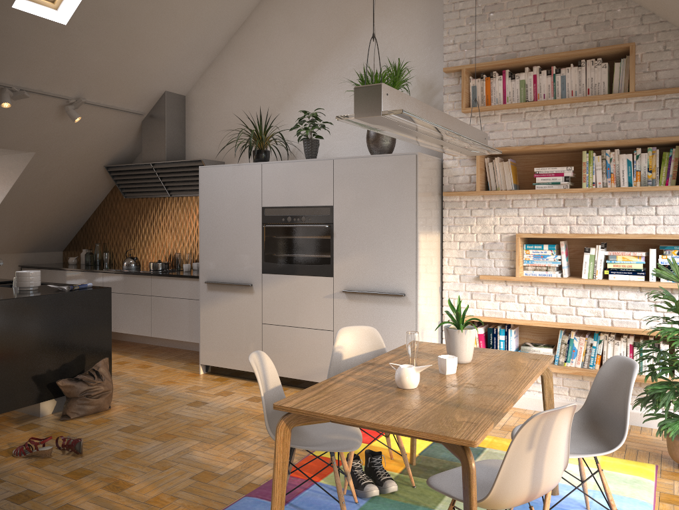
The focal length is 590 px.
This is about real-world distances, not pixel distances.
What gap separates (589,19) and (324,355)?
11.0 ft

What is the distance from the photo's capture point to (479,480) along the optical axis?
7.87ft

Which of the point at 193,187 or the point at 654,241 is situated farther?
the point at 193,187

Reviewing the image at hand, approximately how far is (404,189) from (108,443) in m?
2.76

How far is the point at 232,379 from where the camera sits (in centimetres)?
553

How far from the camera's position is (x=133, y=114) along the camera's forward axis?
253 inches

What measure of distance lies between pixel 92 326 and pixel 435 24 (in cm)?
392

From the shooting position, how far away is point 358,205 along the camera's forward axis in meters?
4.79

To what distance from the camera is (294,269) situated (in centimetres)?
512

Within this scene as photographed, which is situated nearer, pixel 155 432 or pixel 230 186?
pixel 155 432

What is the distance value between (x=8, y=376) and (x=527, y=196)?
4.06m

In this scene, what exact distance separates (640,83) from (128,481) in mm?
4252

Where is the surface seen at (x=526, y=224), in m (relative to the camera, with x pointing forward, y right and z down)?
(4.63, 1.47, -0.24)

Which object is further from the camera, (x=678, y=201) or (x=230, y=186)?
(x=230, y=186)

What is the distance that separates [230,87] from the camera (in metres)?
6.39

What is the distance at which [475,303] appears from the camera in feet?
15.9

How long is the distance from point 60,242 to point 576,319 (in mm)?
6367

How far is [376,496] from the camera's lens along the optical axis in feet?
10.3

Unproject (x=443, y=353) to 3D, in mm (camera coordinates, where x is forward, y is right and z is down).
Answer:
(3169, 557, 525)

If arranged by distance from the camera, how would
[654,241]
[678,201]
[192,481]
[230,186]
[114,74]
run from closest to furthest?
[192,481]
[678,201]
[654,241]
[230,186]
[114,74]

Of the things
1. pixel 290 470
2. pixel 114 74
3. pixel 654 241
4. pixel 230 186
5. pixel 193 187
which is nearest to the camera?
pixel 290 470

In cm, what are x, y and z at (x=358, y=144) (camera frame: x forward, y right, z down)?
(564, 19, -107)

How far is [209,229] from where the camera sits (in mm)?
5588
